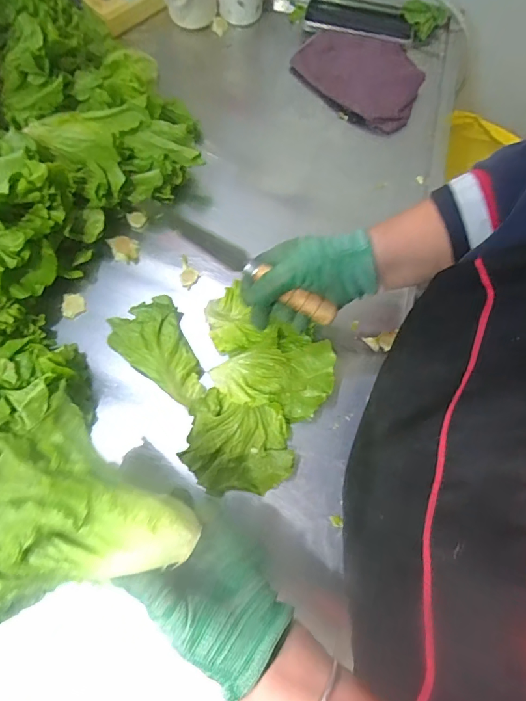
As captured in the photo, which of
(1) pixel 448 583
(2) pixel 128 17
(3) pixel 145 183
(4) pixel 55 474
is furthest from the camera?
(2) pixel 128 17

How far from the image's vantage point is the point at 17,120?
49.4cm

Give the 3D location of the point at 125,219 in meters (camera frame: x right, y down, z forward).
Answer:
(-0.171, -0.164, 0.527)

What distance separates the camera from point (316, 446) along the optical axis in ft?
1.462

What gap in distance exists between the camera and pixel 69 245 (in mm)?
495

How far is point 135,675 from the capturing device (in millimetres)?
411

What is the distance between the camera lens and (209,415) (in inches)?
16.99

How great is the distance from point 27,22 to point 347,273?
18.03 inches

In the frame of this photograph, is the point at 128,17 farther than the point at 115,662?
Yes

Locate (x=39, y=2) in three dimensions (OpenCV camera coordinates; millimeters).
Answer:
(-249, -388, 469)

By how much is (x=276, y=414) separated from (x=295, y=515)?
10.2 cm

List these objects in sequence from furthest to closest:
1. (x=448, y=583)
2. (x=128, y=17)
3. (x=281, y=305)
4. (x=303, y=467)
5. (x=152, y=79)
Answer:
1. (x=128, y=17)
2. (x=152, y=79)
3. (x=303, y=467)
4. (x=281, y=305)
5. (x=448, y=583)

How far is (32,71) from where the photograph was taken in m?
0.453

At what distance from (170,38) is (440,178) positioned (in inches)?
18.49

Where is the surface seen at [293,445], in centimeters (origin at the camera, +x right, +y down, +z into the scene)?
(3.3, 10.0, 44.7)

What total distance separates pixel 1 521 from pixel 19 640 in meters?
0.229

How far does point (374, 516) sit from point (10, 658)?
1.294 ft

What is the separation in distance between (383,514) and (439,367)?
9.2 centimetres

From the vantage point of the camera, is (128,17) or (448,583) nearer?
(448,583)

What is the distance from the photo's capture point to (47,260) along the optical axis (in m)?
0.443

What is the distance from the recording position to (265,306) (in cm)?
37.8

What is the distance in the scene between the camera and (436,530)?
20.7 cm

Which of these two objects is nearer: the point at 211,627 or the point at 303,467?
the point at 211,627
